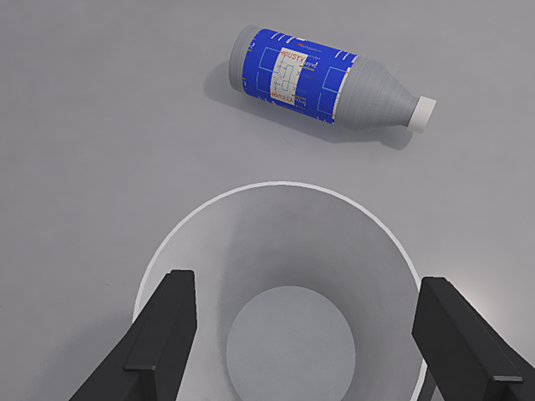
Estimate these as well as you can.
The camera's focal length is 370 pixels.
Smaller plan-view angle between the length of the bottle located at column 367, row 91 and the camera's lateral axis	28°
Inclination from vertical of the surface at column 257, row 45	75°
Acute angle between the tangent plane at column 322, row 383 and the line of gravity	90°
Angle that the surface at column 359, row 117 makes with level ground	77°
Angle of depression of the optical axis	63°
